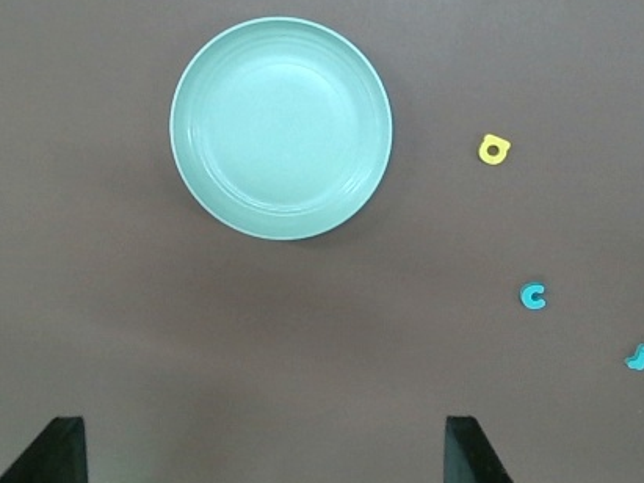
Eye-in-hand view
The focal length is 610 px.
**Question:** How far does the empty green plate at [281, 127] lie from the point of view of this shot?
**Answer:** Depth: 54.9 centimeters.

**Question:** How far does point [384, 370] lie from the point of view of this shot?
**Answer:** Depth: 62.1 centimeters.

**Question:** How far does point [513, 181] lie from the point of view of this shot?
**Answer:** Depth: 56.0 centimeters.

**Question:** How far does point [265, 96] lie from the point of view of this shot?
**Answer:** Depth: 54.1 centimeters.

